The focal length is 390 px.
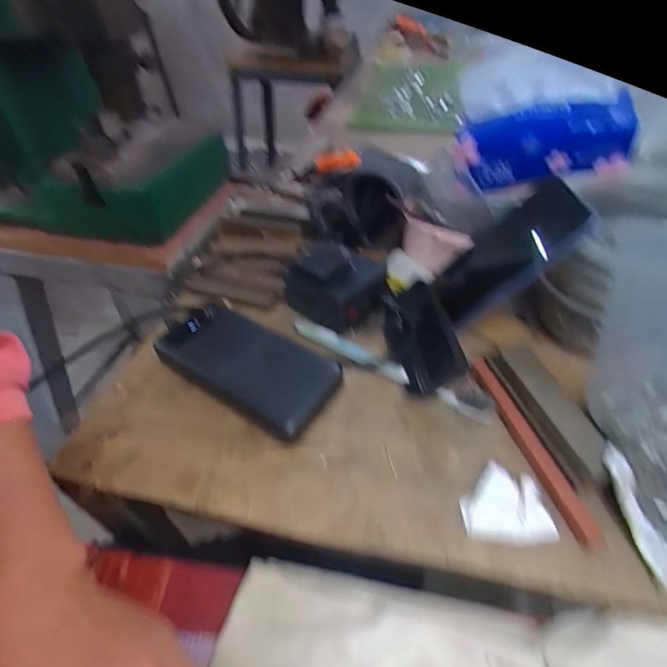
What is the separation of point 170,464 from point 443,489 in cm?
19.3

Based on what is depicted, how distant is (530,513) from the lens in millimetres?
251

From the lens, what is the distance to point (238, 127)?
1.933 m

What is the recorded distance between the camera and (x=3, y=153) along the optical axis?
54.3 cm

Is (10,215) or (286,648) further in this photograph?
(10,215)

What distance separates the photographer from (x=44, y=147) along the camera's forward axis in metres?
0.520

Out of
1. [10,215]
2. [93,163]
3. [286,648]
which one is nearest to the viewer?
[286,648]

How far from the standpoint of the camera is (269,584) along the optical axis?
0.825ft

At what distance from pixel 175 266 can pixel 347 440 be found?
0.372 metres

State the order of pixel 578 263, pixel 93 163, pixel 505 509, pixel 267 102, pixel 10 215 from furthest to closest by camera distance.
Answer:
1. pixel 267 102
2. pixel 10 215
3. pixel 93 163
4. pixel 578 263
5. pixel 505 509

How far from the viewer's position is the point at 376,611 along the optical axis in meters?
0.239

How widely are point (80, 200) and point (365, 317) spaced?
44.1cm

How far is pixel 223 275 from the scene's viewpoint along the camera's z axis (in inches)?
16.41

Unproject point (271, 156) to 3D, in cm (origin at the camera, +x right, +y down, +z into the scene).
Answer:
(-37.2, -106.0, 236.2)

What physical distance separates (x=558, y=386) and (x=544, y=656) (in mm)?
168

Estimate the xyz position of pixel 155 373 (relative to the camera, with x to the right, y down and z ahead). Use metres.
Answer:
(-0.157, 0.035, 0.349)

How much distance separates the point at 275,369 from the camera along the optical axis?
1.018ft

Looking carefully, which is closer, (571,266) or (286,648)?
(286,648)

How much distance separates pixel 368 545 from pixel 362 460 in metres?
0.056

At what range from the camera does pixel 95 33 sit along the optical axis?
1.555 ft

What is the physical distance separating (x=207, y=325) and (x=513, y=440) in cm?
26.5

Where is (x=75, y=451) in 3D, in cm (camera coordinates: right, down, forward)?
(-19.2, 8.7, 29.3)

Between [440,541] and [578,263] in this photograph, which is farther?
[578,263]
